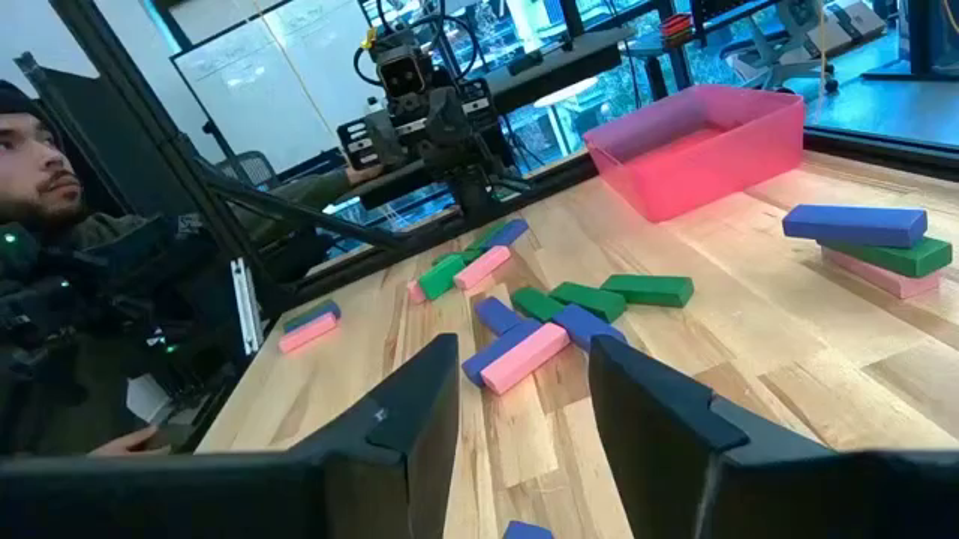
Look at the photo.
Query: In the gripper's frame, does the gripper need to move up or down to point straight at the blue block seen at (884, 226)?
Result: down
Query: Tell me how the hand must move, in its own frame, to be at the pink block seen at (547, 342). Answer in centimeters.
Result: 3.4 cm to the right, then 13.4 cm down, then 24.8 cm forward
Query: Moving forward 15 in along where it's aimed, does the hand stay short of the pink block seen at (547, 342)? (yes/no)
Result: no
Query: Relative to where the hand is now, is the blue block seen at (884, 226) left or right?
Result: right
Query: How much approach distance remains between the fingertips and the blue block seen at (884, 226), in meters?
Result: approx. 0.193 m
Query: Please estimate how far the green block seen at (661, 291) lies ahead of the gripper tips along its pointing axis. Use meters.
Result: approx. 0.263 m
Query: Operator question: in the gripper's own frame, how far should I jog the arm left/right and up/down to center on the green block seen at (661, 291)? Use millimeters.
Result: 125 mm to the right, then 97 mm down
